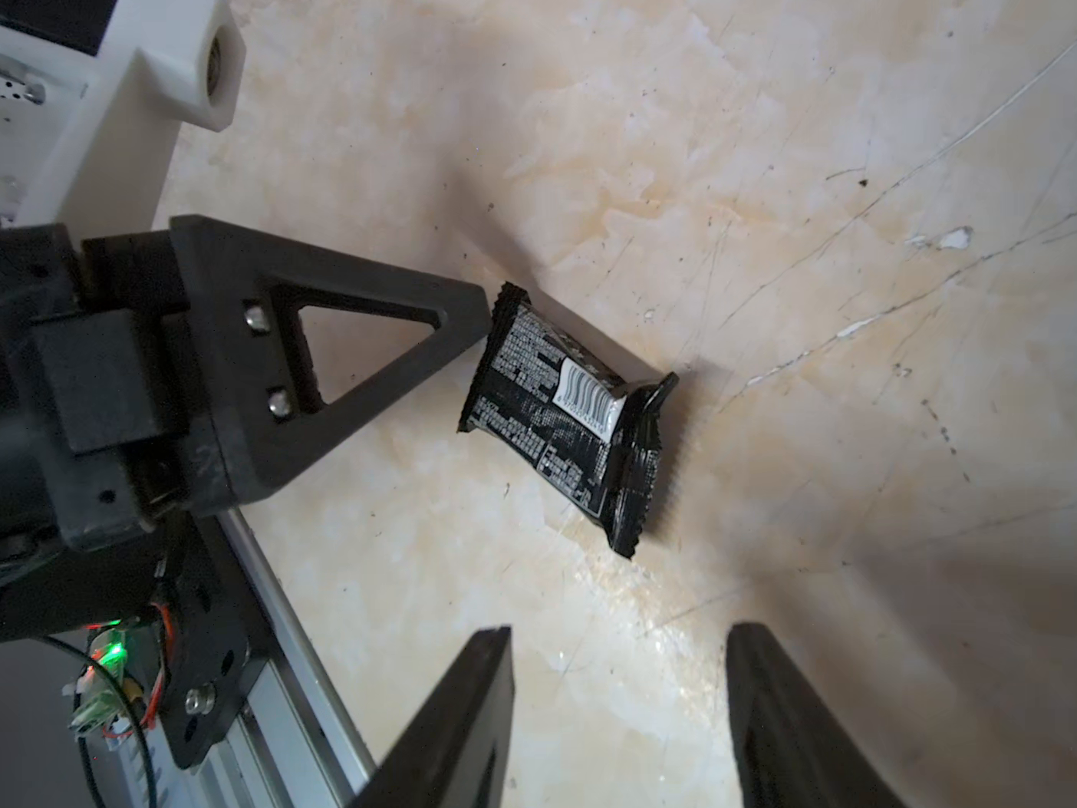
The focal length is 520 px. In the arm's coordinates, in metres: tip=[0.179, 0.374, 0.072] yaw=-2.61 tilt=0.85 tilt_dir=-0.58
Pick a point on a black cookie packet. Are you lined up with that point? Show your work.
Black cookie packet: at (548, 399)
Going straight down, the gripper lands at: (712, 621)
Error right in the picture ≈ -0.044 m
Error up in the picture ≈ 0.061 m
Picture right, in the arm's axes = (cos(yaw), sin(yaw)) = (cos(-2.61), sin(-2.61)) = (-0.862, -0.507)
Picture up, in the arm's axes = (-sin(yaw), cos(yaw)) = (0.507, -0.862)
Move = error right × picture right + error up × picture up = -0.044 × (-0.862, -0.507) + 0.061 × (0.507, -0.862) = (0.069, -0.030) m
New position = tip + move = (0.179, 0.374) + (0.069, -0.030) = (0.248, 0.344) m
Distance to move = √(0.069² + (-0.030)²) = 0.075 m
Lined up (within 0.02 m)? 0.075 ≥ 0.02, so no
